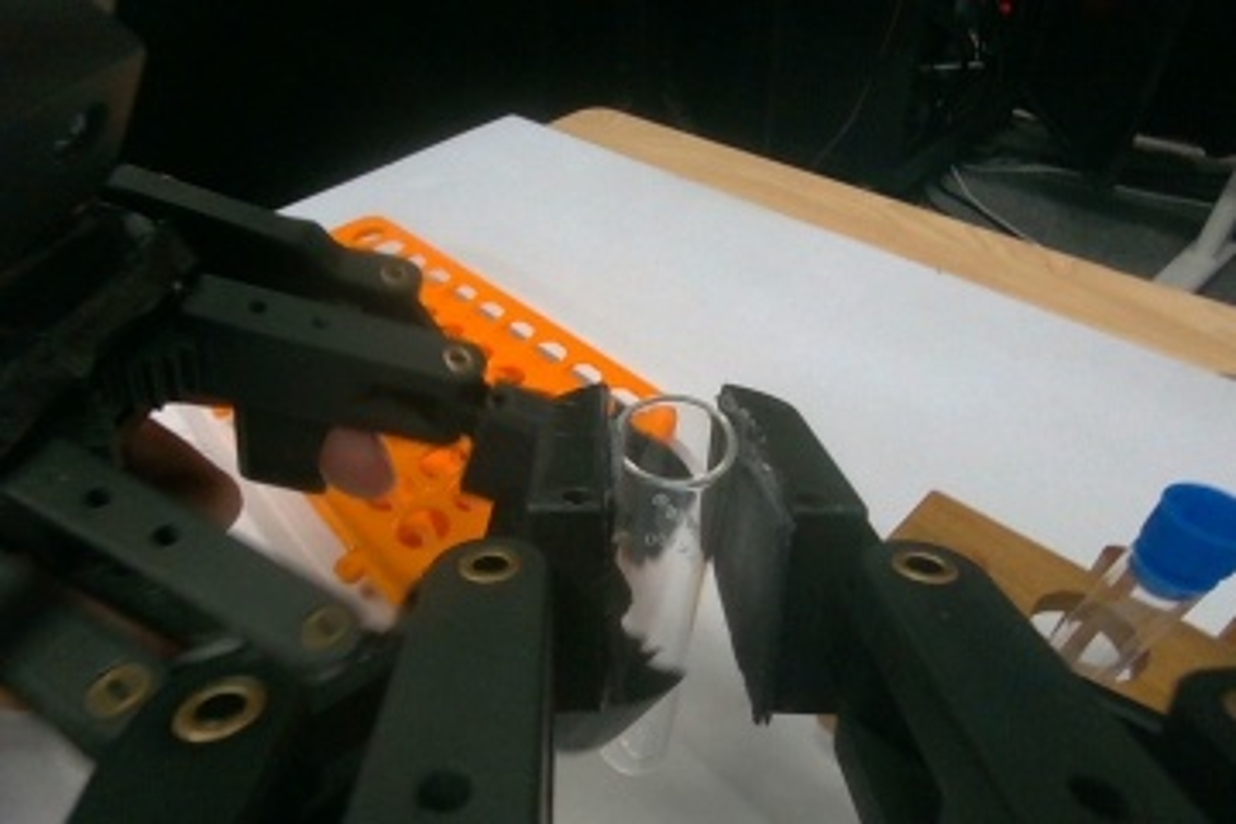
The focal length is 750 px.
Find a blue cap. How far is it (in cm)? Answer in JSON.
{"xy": [1203, 530], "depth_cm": 13.5}
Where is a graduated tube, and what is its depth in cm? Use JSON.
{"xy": [657, 489], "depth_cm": 8.7}
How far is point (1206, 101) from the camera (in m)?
1.699
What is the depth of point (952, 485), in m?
0.307
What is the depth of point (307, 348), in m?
0.116
